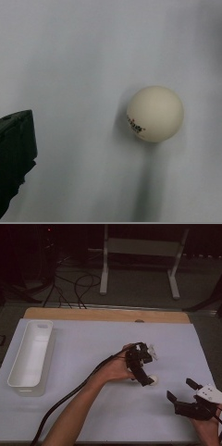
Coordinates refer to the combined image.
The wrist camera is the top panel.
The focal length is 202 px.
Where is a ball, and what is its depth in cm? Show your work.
Location: (155, 114)
Edge pixels: (130, 124), (182, 102)
Size in the image = √((182 - 130)² + (124 - 102)²) = 56 px
Physical size ≈ 3.8 cm
Distance = focal length × physical size / size in the image = 202 × 3.8 / 56 = 13.7 cm
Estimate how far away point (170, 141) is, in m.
0.158
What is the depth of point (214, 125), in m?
0.162
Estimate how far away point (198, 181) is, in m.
0.149
